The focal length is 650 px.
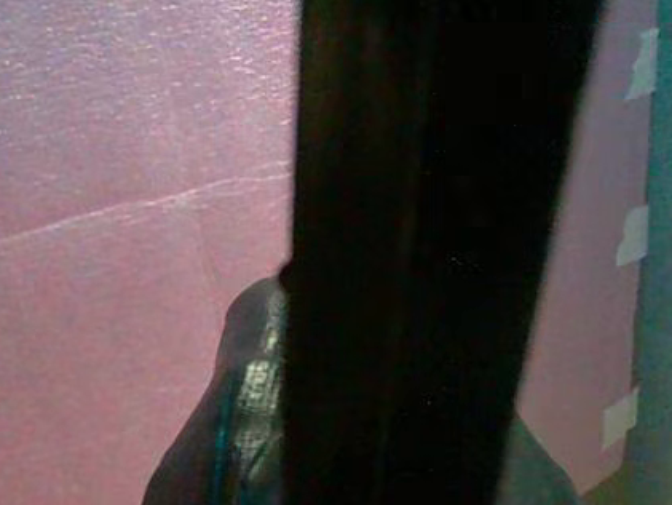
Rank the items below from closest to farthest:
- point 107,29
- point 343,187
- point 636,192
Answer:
point 343,187, point 107,29, point 636,192

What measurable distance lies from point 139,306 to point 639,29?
300 mm

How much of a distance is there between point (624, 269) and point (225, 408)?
16.02 inches

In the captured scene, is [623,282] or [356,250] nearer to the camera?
[356,250]

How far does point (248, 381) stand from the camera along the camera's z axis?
0.068m

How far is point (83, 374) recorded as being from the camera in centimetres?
26.4

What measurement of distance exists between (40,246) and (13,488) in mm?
107

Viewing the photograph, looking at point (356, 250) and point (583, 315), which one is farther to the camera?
point (583, 315)

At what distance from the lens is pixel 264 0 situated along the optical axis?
0.851 ft

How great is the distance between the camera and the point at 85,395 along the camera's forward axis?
0.876ft

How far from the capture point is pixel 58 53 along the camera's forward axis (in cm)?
22.9

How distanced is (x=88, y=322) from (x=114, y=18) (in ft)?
0.382

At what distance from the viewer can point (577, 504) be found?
2.63 inches

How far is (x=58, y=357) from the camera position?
25.7 cm

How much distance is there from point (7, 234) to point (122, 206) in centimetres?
4.3

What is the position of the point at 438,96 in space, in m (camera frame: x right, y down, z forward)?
(0.008, -0.012, 0.054)

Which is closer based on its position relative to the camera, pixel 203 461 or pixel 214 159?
pixel 203 461

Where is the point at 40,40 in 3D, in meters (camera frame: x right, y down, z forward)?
(-0.102, -0.073, 0.225)

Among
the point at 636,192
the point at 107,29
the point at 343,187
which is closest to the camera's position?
the point at 343,187

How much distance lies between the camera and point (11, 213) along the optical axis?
0.235 metres

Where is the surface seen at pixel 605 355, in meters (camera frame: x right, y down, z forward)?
(0.180, 0.069, 0.441)

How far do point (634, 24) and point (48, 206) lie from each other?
0.312 meters

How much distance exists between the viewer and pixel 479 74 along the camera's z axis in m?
0.053
